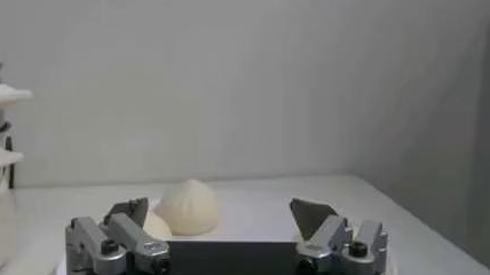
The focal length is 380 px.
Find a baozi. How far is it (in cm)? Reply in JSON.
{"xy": [188, 206], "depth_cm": 45.1}
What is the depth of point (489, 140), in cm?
68.0
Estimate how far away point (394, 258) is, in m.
0.39
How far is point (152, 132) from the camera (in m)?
0.66
